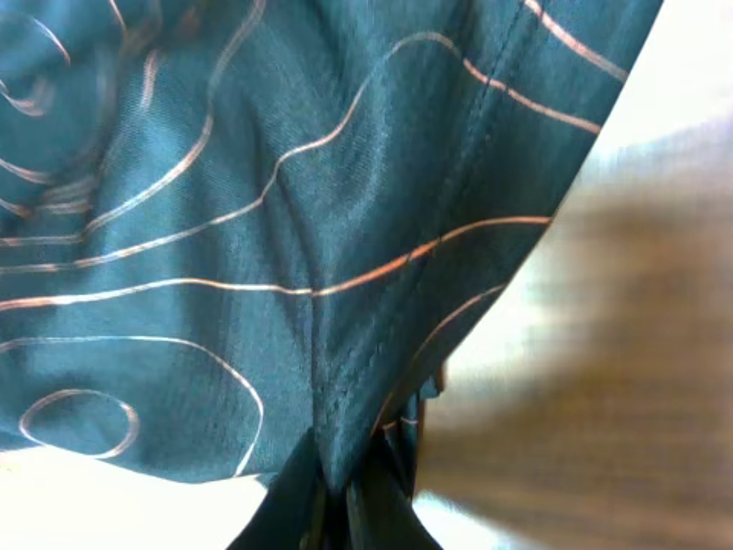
Which one is less deep in the scene, pixel (145, 245) or pixel (590, 434)?
[A] pixel (590, 434)
[B] pixel (145, 245)
A
How far is pixel (187, 358) from me, looking through this camera?
[A] 11 cm
[B] 7 cm
A
Estimate the camera's range to pixel (701, 260).
[A] 17 cm
[B] 4 cm
[C] 8 cm
C
How far off is pixel (139, 78) from whoever took this picture?
[A] 6 cm
[B] 11 cm
B
Let me check the distance from pixel (109, 81) to pixel (701, 260).
[A] 13 cm
[B] 3 cm
[C] 6 cm
A
i need the depth for pixel (109, 81)
[A] 12 cm
[B] 8 cm
A
Distance of pixel (57, 272) from the lens?
[A] 3 cm
[B] 12 cm
[C] 25 cm
[D] 6 cm
B
